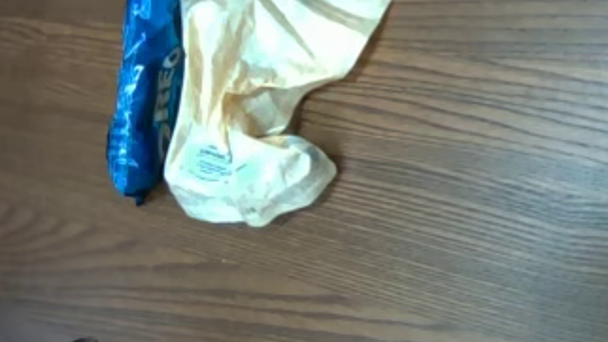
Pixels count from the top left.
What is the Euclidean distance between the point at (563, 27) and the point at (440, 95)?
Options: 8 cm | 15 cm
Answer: 8 cm
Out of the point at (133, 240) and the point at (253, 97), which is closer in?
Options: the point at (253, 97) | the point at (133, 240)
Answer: the point at (253, 97)
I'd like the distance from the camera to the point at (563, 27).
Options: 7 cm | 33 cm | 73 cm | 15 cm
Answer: 33 cm
